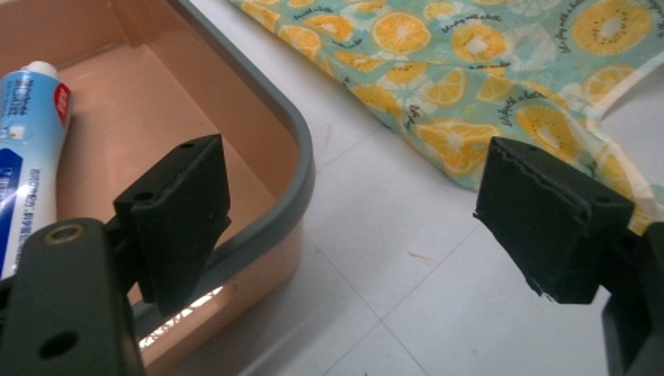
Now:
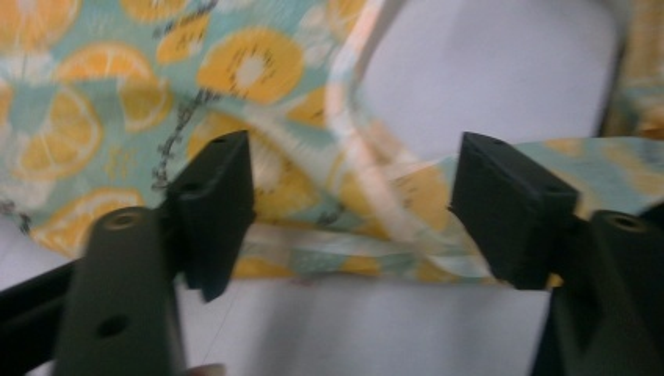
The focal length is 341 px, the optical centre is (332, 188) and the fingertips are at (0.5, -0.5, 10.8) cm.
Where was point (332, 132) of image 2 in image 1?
[596, 136]
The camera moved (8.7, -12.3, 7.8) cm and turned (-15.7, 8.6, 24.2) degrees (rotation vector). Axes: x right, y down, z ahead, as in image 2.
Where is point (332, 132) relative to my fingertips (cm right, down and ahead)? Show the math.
Match in image 1: (596, 136)
Lens distortion: small
Corrected for the turn = (596, 136) rotated by (15.7, -8.6, -24.2) degrees = (486, -54)
Shift in y = -54 − 132 = -186 px
Pixels from centre = -54 − 188 = -242 px
Depth = (focal length × move down − pixels from centre × move ahead) ÷ shift = (341 × (-12.3) − (-242) × 7.8) ÷ (-186) = (-4194.3 − (-1887.6)) ÷ (-186) = -2306.7 ÷ (-186) = 12.4 cm
Right of the camera = (x − centre x) × depth ÷ focal length = (332 − 332) × 12.4 ÷ 341 = 0.0 cm
Down from the camera = (y − centre y) × depth ÷ focal length = (132 − 188) × 12.4 ÷ 341 = -2.0 cm
From the fingertips = (right, down, depth) − fingertips = (0.0, -2.0, 12.4) − (0.5, -0.5, 10.8) = (-0.5, -1.5, 1.6) cm
If I closed now, would that point be between the fingertips? no
